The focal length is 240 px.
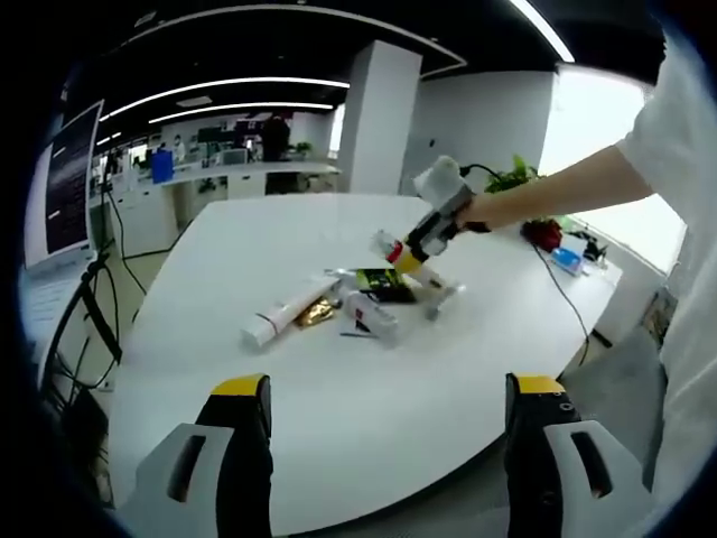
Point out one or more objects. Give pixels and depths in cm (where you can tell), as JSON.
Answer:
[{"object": "potted plant", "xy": [515, 177], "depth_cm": 91.0}, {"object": "large white oval tabletop", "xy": [280, 382], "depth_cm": 23.7}, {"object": "wall screen", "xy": [66, 185]}, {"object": "white pillar", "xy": [375, 123], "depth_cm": 242.2}]

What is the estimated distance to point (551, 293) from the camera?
536 millimetres

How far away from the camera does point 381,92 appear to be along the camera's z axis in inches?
86.48

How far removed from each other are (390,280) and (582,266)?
81.8 cm

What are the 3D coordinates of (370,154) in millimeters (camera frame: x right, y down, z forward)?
(-148, -1492, 2627)

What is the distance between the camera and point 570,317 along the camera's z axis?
43.6 cm

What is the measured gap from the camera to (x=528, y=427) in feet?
0.198

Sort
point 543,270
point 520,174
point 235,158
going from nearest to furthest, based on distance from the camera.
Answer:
point 543,270 → point 520,174 → point 235,158

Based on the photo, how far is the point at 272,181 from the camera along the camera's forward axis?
112.77 inches

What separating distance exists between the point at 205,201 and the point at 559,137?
4.855m

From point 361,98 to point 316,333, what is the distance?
289.2 cm

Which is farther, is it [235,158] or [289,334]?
[235,158]

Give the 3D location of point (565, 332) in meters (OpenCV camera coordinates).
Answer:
(0.391, 0.119, 0.386)

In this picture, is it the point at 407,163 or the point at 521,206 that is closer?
the point at 521,206

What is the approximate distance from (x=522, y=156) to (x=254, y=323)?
2729 mm

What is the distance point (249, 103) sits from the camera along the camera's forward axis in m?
3.605

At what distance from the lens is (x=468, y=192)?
32.4cm

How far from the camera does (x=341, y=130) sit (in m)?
2.713
